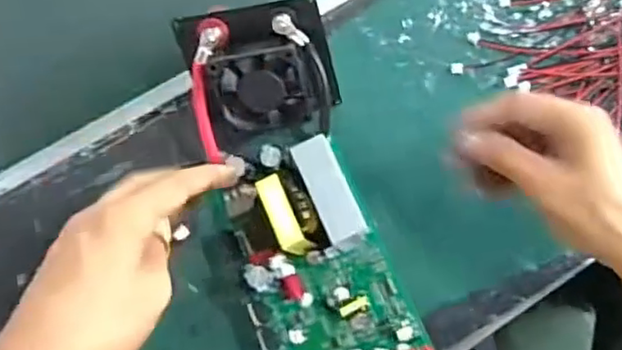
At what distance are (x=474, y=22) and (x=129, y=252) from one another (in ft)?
0.956

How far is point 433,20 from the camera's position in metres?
0.460

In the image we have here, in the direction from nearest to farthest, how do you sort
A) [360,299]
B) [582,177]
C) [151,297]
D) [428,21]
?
1. [582,177]
2. [151,297]
3. [360,299]
4. [428,21]

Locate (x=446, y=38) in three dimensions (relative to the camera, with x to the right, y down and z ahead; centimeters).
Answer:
(10.7, -10.7, 45.2)

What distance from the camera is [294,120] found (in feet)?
1.450

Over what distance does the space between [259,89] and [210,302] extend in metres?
0.151

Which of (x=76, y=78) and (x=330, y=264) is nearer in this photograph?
(x=330, y=264)

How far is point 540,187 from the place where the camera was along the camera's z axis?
1.014ft

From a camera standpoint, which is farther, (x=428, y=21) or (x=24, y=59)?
(x=24, y=59)

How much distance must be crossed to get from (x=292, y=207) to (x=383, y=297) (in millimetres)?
91

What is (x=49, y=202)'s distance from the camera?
19.13 inches

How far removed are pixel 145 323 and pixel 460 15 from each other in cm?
30.5

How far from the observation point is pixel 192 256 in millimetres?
456

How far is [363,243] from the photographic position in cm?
43.0

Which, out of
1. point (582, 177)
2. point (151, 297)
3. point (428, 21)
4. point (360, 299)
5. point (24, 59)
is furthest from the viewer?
point (24, 59)

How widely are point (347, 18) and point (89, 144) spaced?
21.8 cm

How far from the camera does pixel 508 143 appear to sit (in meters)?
0.324

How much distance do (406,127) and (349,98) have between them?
0.050m

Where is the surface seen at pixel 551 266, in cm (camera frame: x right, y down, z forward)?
(17.2, 6.6, 41.0)

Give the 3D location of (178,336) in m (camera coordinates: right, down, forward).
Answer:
(-0.084, 0.106, 0.448)

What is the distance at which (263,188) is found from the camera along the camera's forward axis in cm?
39.8

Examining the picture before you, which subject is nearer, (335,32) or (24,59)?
(335,32)

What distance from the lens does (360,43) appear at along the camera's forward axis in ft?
1.532
